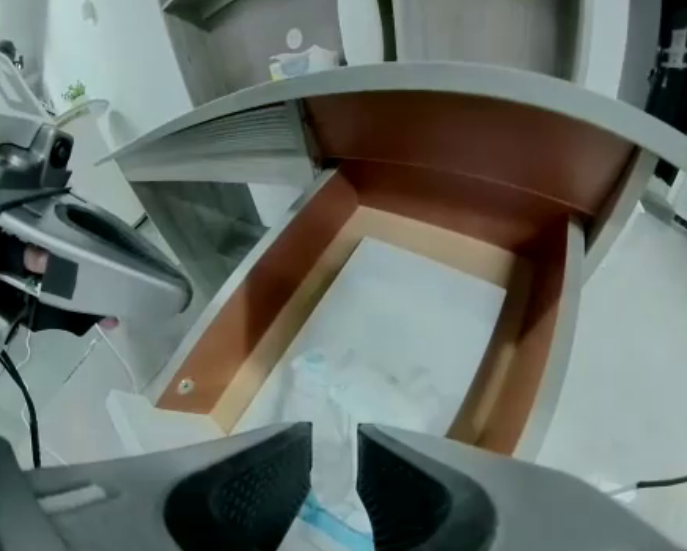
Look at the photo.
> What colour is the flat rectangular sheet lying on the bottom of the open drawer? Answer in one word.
White
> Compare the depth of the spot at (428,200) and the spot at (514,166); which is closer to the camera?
The spot at (514,166) is the nearer one.
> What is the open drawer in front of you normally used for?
It is used for storing things inside a piece of furniture.
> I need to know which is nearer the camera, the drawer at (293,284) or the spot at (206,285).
Should be the drawer at (293,284).
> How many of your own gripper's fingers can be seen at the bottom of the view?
Two fingers
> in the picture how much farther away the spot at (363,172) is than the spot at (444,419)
0.088 m more distance.
